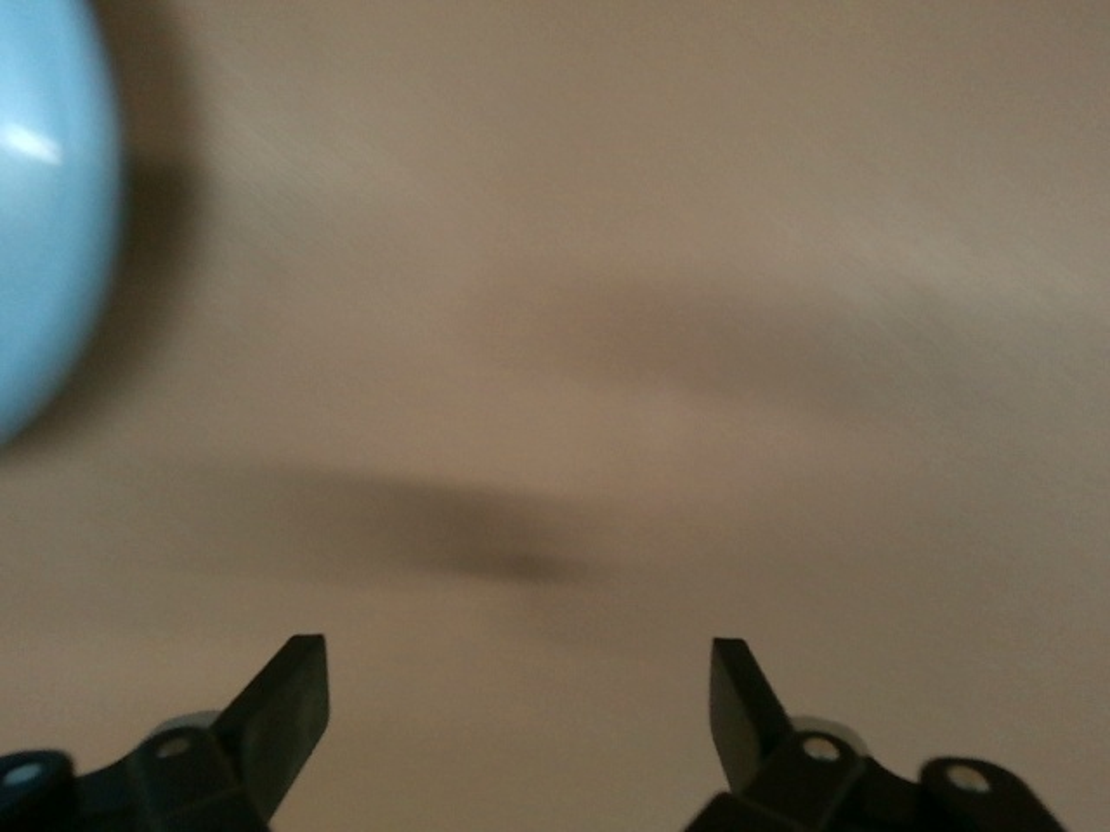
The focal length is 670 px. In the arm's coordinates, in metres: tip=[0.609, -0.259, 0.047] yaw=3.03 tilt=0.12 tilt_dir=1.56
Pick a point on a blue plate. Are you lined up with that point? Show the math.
Blue plate: at (59, 129)
Where the gripper would land: (526, 582)
Gap right in the picture ≈ -0.118 m
Gap up in the picture ≈ 0.136 m
Picture right, in the arm's axes = (cos(yaw), sin(yaw)) = (cos(3.03), sin(3.03)) = (-0.994, 0.111)
Picture up, in the arm's axes = (-sin(yaw), cos(yaw)) = (-0.111, -0.994)
Move = gap right × picture right + gap up × picture up = -0.118 × (-0.994, 0.111) + 0.136 × (-0.111, -0.994) = (0.102, -0.148) m
New position = tip + move = (0.609, -0.259) + (0.102, -0.148) = (0.711, -0.407) m
Distance to move = √(0.102² + (-0.148)²) = 0.180 m
Lined up (within 0.02 m)? 0.180 ≥ 0.02, so no
